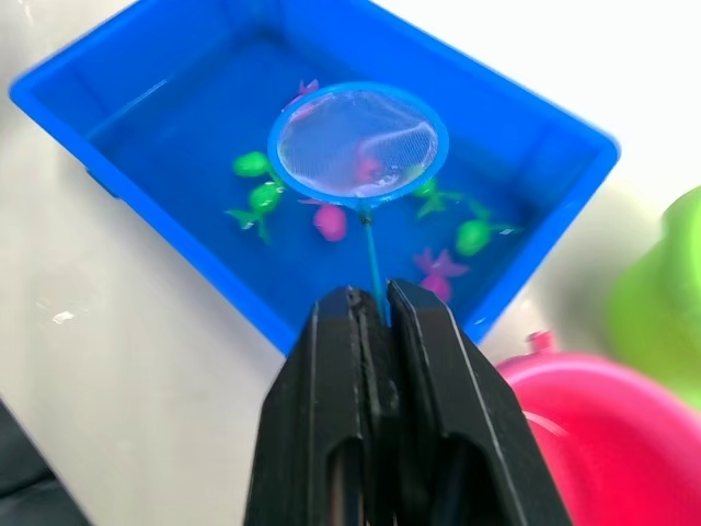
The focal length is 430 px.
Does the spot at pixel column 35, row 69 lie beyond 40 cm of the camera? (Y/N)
N

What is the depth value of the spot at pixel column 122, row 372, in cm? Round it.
Approximately 26 cm

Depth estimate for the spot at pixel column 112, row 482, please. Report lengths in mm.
Approximately 235 mm

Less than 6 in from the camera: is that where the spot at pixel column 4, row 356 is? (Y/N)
N

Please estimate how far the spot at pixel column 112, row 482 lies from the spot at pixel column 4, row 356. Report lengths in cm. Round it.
Approximately 11 cm

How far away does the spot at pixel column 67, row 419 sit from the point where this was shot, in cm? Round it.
Approximately 25 cm

